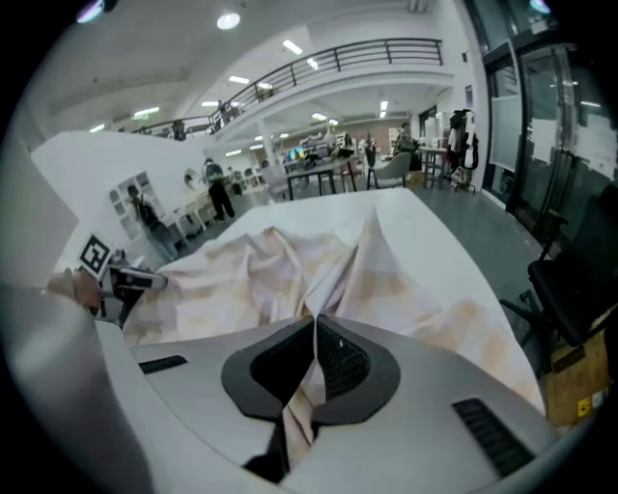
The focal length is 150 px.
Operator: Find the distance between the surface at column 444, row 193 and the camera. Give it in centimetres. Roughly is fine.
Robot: 209 cm from the camera.
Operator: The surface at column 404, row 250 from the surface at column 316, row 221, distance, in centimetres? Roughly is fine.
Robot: It comes to 25 cm.
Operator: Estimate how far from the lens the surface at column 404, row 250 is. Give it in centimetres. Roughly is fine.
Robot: The depth is 25 cm.
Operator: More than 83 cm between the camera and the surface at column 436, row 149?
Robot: yes
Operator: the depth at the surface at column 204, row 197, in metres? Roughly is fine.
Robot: 2.95 m, roughly.
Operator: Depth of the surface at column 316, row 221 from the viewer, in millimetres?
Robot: It's 422 mm away.
